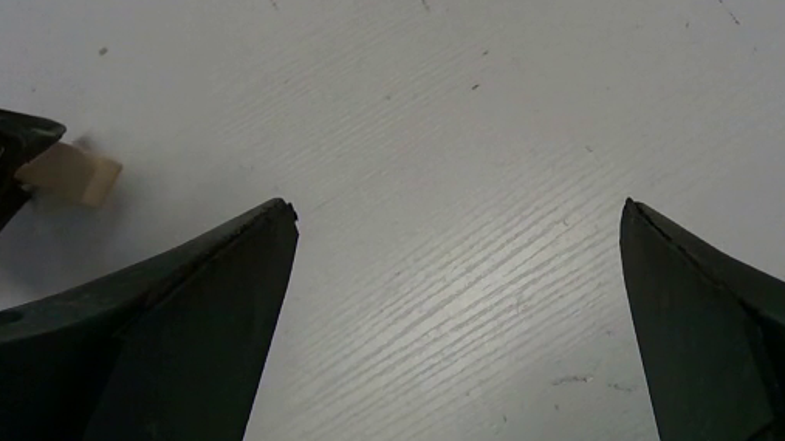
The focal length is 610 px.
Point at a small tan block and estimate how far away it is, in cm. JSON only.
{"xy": [71, 175], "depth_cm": 36.0}
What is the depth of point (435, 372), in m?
0.29
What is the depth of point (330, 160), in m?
0.35
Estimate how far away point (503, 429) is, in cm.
27.6
